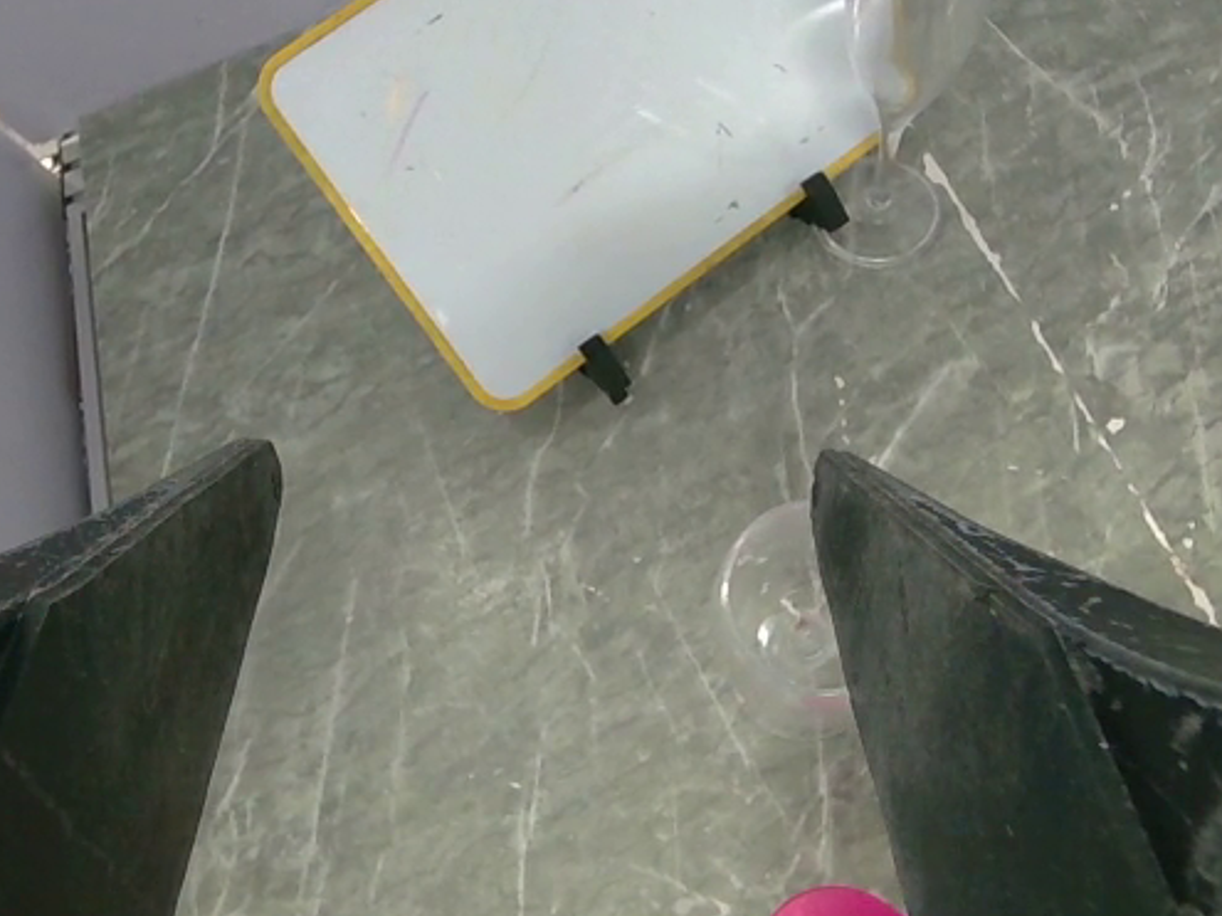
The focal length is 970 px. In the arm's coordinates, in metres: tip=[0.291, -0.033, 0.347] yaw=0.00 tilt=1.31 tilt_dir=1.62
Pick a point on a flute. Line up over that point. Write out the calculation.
Flute: at (909, 18)
Going straight down, the gripper lands at: (699, 692)
Error right in the picture ≈ 0.103 m
Error up in the picture ≈ 0.222 m
Picture right, in the arm's axes = (cos(yaw), sin(yaw)) = (cos(0.00), sin(0.00)) = (1.000, 0.000)
Picture up, in the arm's axes = (-sin(yaw), cos(yaw)) = (0.000, 1.000)
Move = error right · picture right + error up · picture up = 0.103 · (1.000, 0.000) + 0.222 · (0.000, 1.000) = (0.103, 0.222) m
Target = tip + move = (0.291, -0.033) + (0.103, 0.222) = (0.394, 0.189) m
Distance to move = √(0.103² + 0.222²) = 0.245 m
Lined up before the move (within 0.02 m)? 0.245 ≥ 0.02, so no
